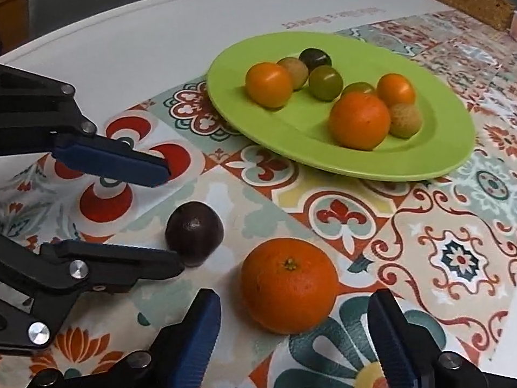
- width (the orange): 4 cm
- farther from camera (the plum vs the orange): the plum
